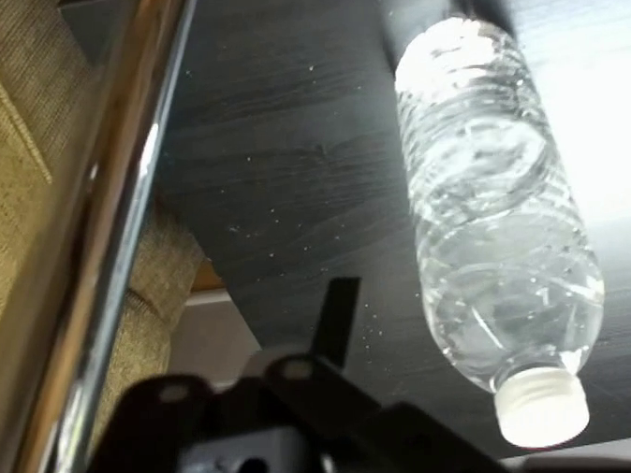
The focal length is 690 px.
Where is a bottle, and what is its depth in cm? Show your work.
Location: (506, 262)
Edge pixels: (417, 261), (575, 205)
Size in pixels = √((575 − 417)² + (261 − 205)²) = 168 px
Physical size ≈ 6.0 cm
Distance = focal length × physical size / size in pixels = 690 × 6.0 / 168 = 24.6 cm
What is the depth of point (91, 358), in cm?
15.7
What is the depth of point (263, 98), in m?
0.343
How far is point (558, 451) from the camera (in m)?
0.689
